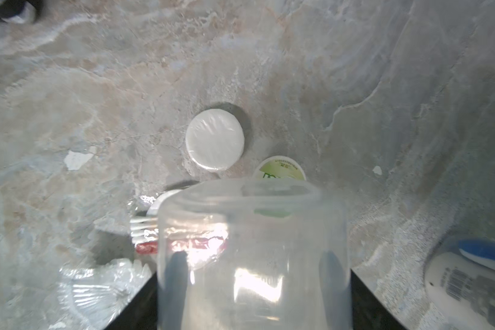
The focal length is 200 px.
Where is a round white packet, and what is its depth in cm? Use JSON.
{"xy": [214, 140], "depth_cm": 16.7}
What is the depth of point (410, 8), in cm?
20.6
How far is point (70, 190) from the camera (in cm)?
16.0
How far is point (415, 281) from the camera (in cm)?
18.4
